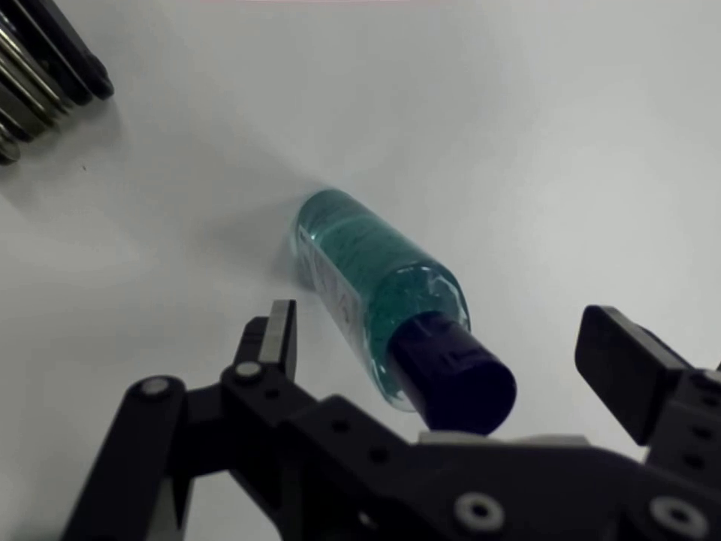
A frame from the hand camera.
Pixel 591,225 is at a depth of 262 millimeters.
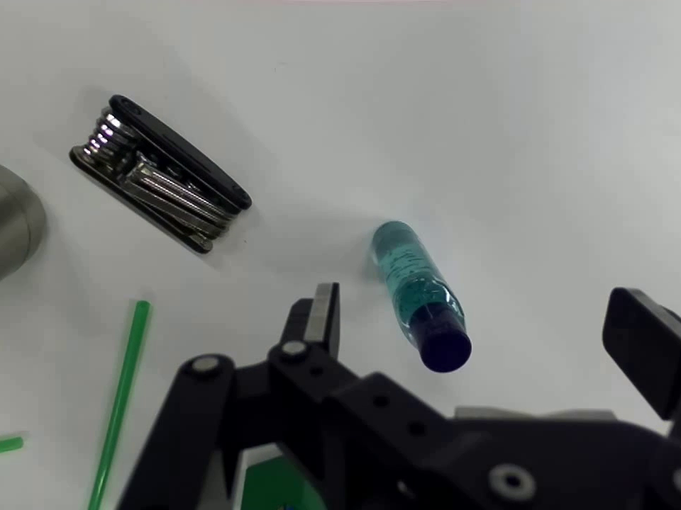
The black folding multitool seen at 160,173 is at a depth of 256 millimeters.
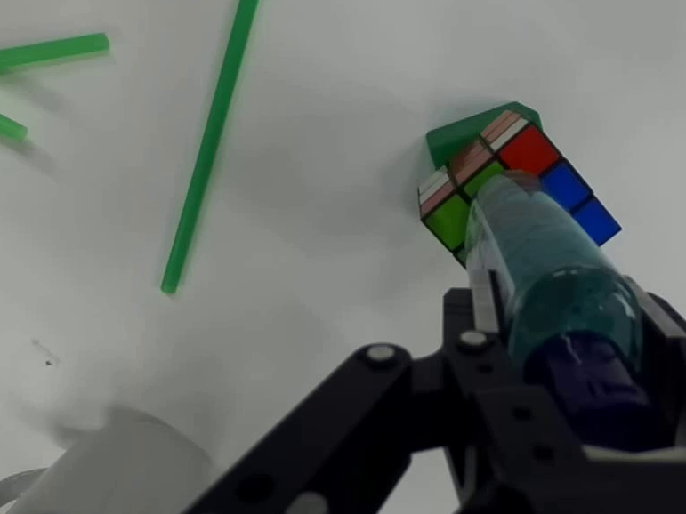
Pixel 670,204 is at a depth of 308 millimeters.
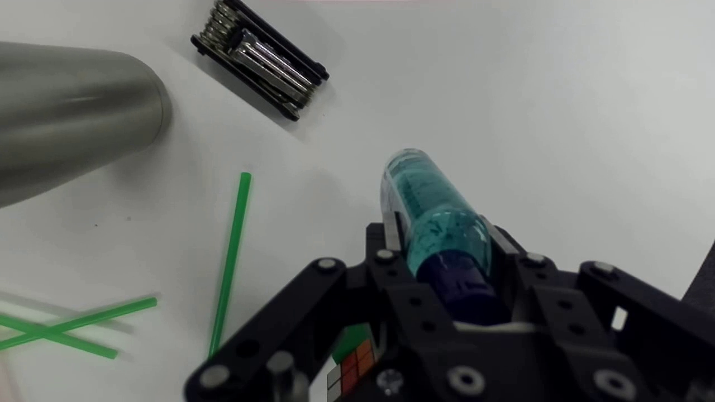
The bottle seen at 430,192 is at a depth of 163 millimeters.
